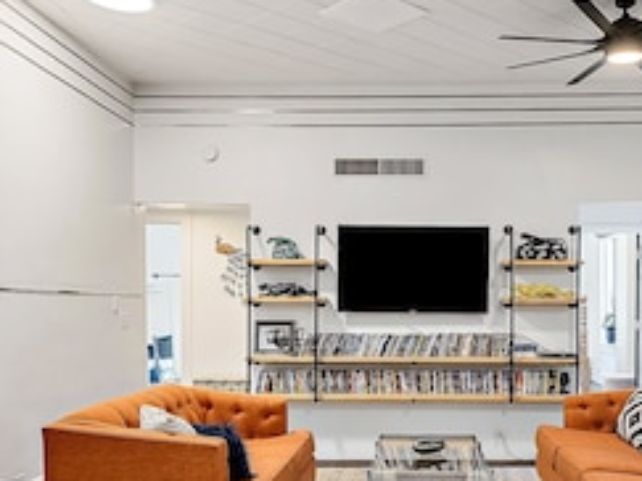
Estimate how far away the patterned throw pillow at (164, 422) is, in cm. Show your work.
Edges: (138, 423), (197, 432)
Physical size ≈ 29.4 cm
Apparent size = √((197 - 138)² + (432 - 423)²) = 60 px
Focal length ≈ 770 px
Depth = focal length × physical size / apparent size = 770 × 29.4 / 60 = 377.3 cm
